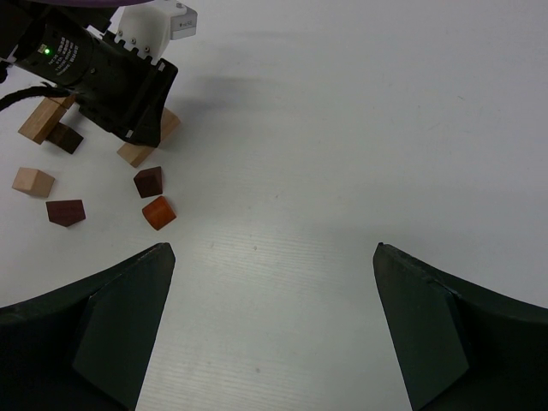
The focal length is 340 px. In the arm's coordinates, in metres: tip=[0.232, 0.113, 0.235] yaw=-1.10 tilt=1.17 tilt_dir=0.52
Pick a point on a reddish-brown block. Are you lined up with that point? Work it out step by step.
Reddish-brown block: at (158, 213)
Spot straight below the gripper: (298, 288)
Offset right in the image ≈ -0.165 m
Offset up in the image ≈ 0.087 m
Image right, in the arm's axes = (cos(yaw), sin(yaw)) = (cos(-1.10), sin(-1.10)) = (0.454, -0.891)
Image up, in the arm's axes = (-sin(yaw), cos(yaw)) = (0.891, 0.454)
Move = offset right × image right + offset up × image up = -0.165 × (0.454, -0.891) + 0.087 × (0.891, 0.454) = (0.003, 0.187) m
Goal = tip + move = (0.232, 0.113) + (0.003, 0.187) = (0.235, 0.300) m
Length of the move = √(0.003² + 0.187²) = 0.187 m
Lined up (within 0.02 m)? 0.187 ≥ 0.02, so no
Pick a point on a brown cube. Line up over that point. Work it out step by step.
Brown cube: at (147, 180)
Spot straight below the gripper: (298, 288)
Offset right in the image ≈ -0.184 m
Offset up in the image ≈ 0.132 m
Image right, in the arm's axes = (cos(yaw), sin(yaw)) = (cos(-1.10), sin(-1.10)) = (0.454, -0.891)
Image up, in the arm's axes = (-sin(yaw), cos(yaw)) = (0.891, 0.454)
Move = offset right × image right + offset up × image up = -0.184 × (0.454, -0.891) + 0.132 × (0.891, 0.454) = (0.034, 0.224) m
Goal = tip + move = (0.232, 0.113) + (0.034, 0.224) = (0.266, 0.337) m
Length of the move = √(0.034² + 0.224²) = 0.227 m
Lined up before moving (within 0.02 m)? 0.227 ≥ 0.02, so no
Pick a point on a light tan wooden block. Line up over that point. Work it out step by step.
Light tan wooden block: at (31, 181)
Spot straight below the gripper: (298, 288)
Offset right in the image ≈ -0.338 m
Offset up in the image ≈ 0.132 m
Image right, in the arm's axes = (cos(yaw), sin(yaw)) = (cos(-1.10), sin(-1.10)) = (0.454, -0.891)
Image up, in the arm's axes = (-sin(yaw), cos(yaw)) = (0.891, 0.454)
Move = offset right × image right + offset up × image up = -0.338 × (0.454, -0.891) + 0.132 × (0.891, 0.454) = (-0.036, 0.361) m
Goal = tip + move = (0.232, 0.113) + (-0.036, 0.361) = (0.196, 0.474) m
Length of the move = √((-0.036)² + 0.361²) = 0.363 m
Lined up before moving (within 0.02 m)? 0.363 ≥ 0.02, so no
